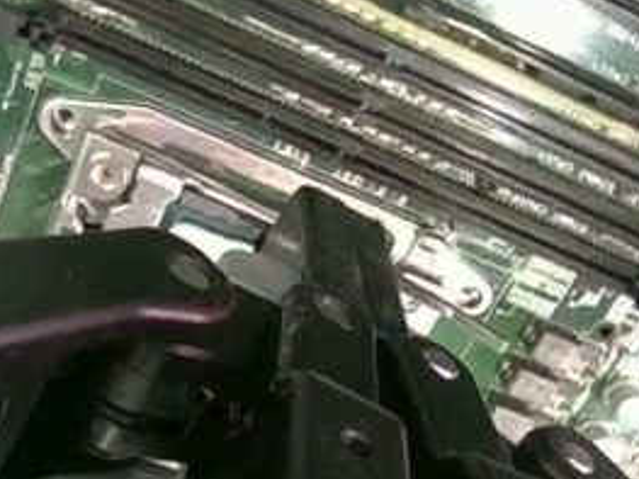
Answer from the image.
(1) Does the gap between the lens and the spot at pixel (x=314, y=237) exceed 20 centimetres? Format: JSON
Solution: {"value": false}
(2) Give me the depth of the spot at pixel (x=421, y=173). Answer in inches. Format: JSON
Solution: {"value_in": 7.9}
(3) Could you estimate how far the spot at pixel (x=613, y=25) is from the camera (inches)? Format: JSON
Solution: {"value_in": 7.5}
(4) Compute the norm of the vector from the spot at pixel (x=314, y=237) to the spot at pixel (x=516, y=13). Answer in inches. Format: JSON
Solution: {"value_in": 3.0}
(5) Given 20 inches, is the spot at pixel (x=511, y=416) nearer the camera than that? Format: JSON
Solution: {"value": true}
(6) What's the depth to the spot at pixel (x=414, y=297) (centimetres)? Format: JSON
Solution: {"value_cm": 21.3}
